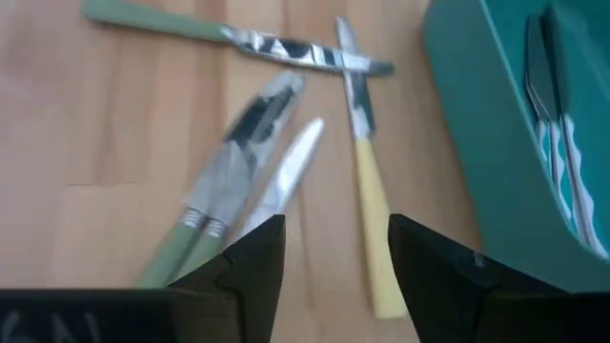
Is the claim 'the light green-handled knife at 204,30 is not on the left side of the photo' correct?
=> no
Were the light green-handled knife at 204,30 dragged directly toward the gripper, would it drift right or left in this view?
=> right
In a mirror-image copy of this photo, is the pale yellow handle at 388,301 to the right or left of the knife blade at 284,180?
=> left
